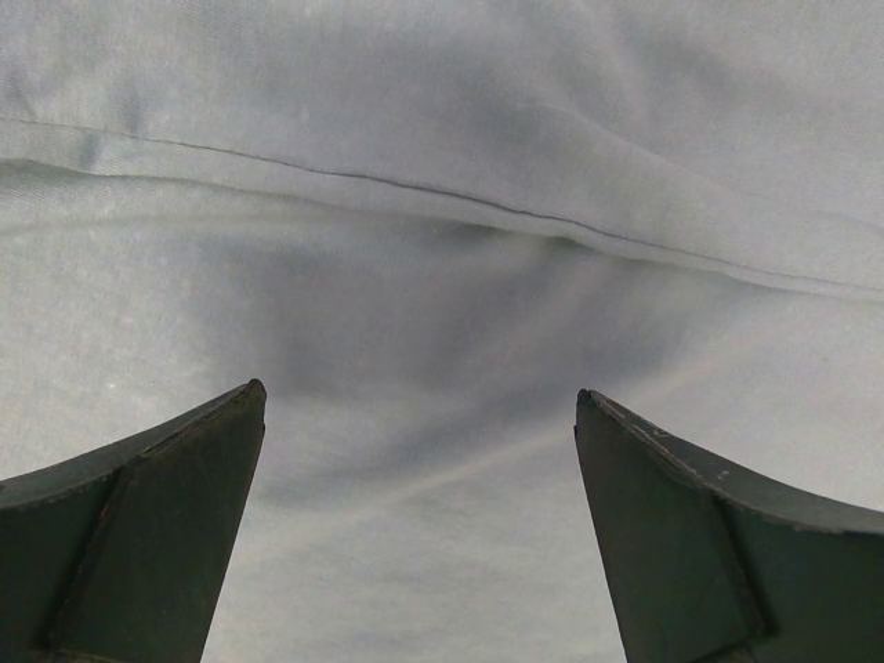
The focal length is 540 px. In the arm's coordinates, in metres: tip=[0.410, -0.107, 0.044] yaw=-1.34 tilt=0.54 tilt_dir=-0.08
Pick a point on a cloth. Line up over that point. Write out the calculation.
Cloth: pixel (431, 217)
Spot straight below the gripper: (405, 354)
Error right in the image ≈ 0.009 m
Error up in the image ≈ 0.045 m
Image right, in the arm's axes = (cos(yaw), sin(yaw)) = (cos(-1.34), sin(-1.34)) = (0.229, -0.973)
Image up, in the arm's axes = (-sin(yaw), cos(yaw)) = (0.973, 0.229)
Move = error right × image right + error up × image up = 0.009 × (0.229, -0.973) + 0.045 × (0.973, 0.229) = (0.046, 0.002) m
New position = tip + move = (0.410, -0.107) + (0.046, 0.002) = (0.456, -0.105) m
Length of the move = √(0.046² + 0.002²) = 0.046 m
Lined up already (within 0.02 m)? 0.046 ≥ 0.02, so no
